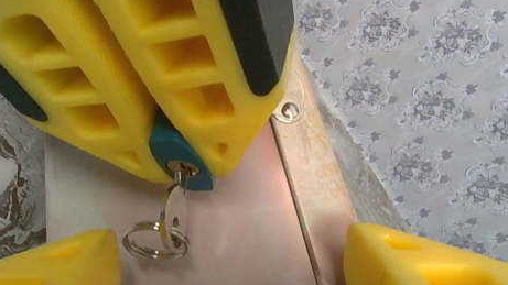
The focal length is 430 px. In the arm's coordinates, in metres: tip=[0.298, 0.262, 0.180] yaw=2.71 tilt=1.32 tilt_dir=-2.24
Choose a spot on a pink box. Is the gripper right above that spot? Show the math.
Pink box: pixel (237, 275)
Where the gripper would land: (174, 273)
Offset right in the picture ≈ 0.010 m
Offset up in the picture ≈ -0.002 m
Picture right, in the arm's axes = (cos(yaw), sin(yaw)) = (cos(2.71), sin(2.71)) = (-0.908, 0.418)
Picture up, in the arm's axes = (-sin(yaw), cos(yaw)) = (-0.418, -0.908)
Move = offset right · picture right + offset up · picture up = 0.010 · (-0.908, 0.418) + (-0.002) · (-0.418, -0.908) = (-0.008, 0.006) m
Goal = tip + move = (0.298, 0.262) + (-0.008, 0.006) = (0.290, 0.268) m
Distance to move = √((-0.008)² + 0.006²) = 0.010 m
Lined up (within 0.02 m)? 0.010 < 0.02, so yes
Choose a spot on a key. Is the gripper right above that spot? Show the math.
Key: pixel (180, 172)
Where the gripper would land: (174, 273)
Offset right in the picture ≈ -0.012 m
Offset up in the picture ≈ 0.015 m
Picture right, in the arm's axes = (cos(yaw), sin(yaw)) = (cos(2.71), sin(2.71)) = (-0.908, 0.418)
Picture up, in the arm's axes = (-sin(yaw), cos(yaw)) = (-0.418, -0.908)
Move = offset right · picture right + offset up · picture up = -0.012 · (-0.908, 0.418) + 0.015 · (-0.418, -0.908) = (0.005, -0.019) m
Goal = tip + move = (0.298, 0.262) + (0.005, -0.019) = (0.303, 0.243) m
Distance to move = √(0.005² + (-0.019)²) = 0.01965 m
Lined up (within 0.02 m)? 0.01965 < 0.02, so yes
